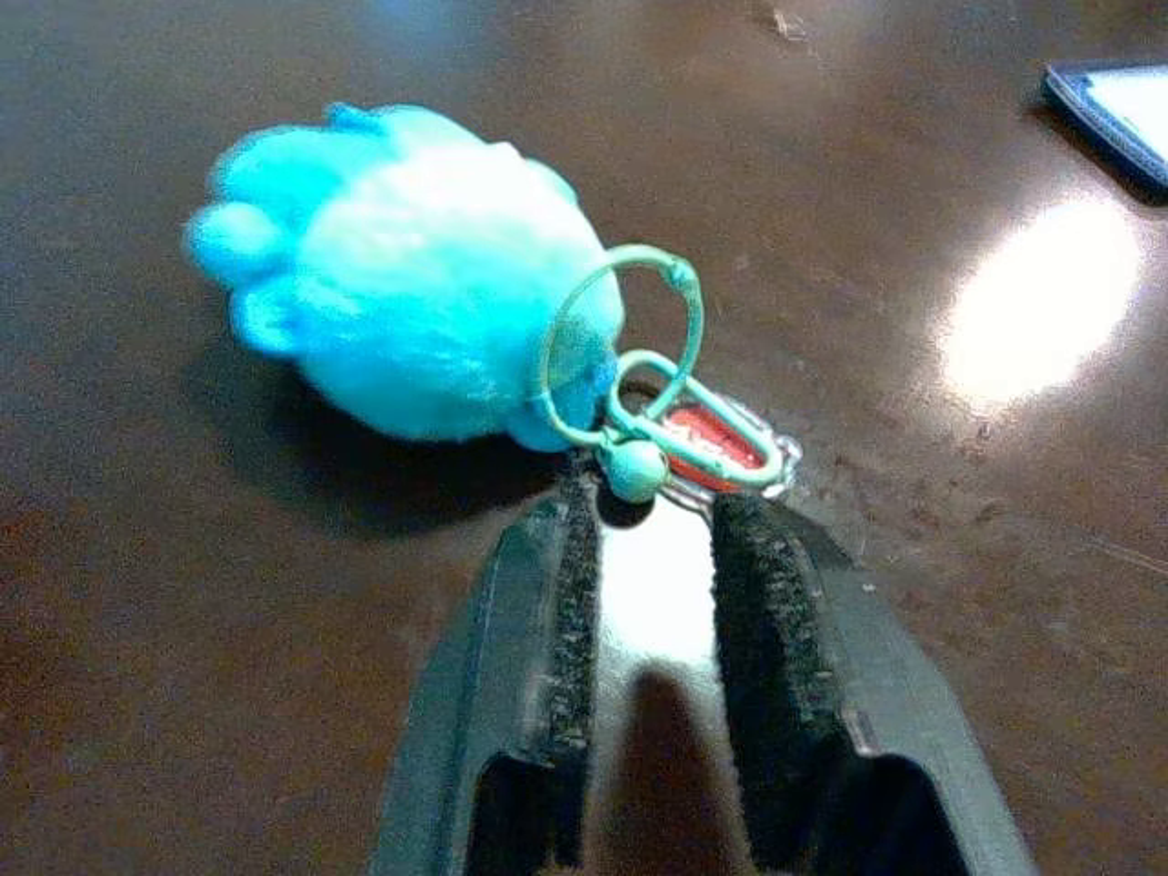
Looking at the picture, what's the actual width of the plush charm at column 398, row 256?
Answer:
About 61 mm, judging by the image.
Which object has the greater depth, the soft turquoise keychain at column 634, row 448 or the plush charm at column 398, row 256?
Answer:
I'd go with the soft turquoise keychain.
